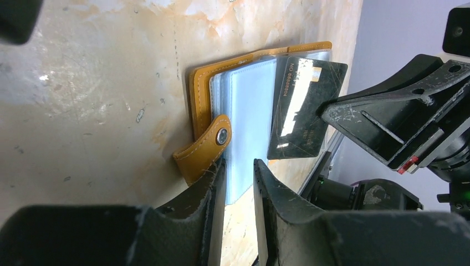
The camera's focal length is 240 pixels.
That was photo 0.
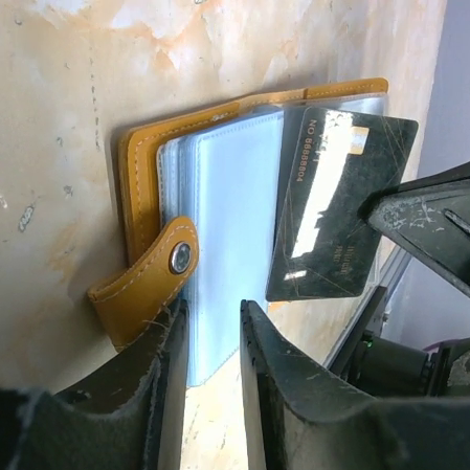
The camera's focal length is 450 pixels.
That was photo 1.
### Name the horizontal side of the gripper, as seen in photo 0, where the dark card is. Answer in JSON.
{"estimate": "right"}

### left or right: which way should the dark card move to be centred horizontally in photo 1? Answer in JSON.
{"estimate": "left"}

